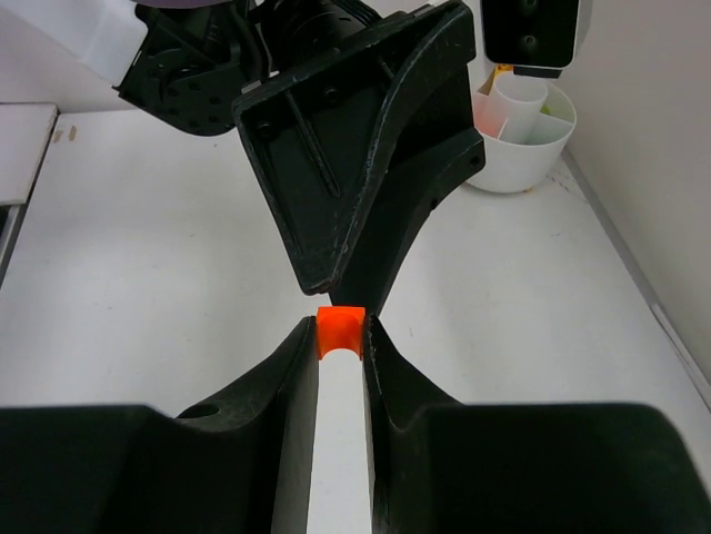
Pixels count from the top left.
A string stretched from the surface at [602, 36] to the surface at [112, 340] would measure 68.2 cm.
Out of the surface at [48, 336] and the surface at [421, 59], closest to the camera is the surface at [421, 59].
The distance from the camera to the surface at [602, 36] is 55.9 cm.
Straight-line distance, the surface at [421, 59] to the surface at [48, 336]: 45.1 cm.
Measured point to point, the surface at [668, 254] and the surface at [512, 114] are 24.2 cm apart.
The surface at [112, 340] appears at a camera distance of 43.3 cm.
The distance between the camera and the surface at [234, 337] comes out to 44.0 cm.
